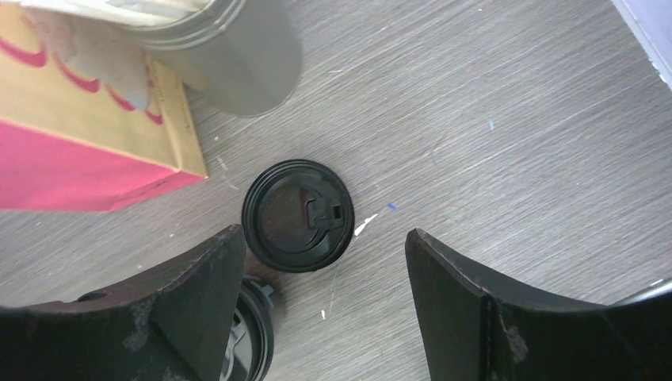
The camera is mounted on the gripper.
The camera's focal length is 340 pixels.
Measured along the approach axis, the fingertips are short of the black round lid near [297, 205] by 9.6 cm.
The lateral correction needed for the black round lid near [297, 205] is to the left.
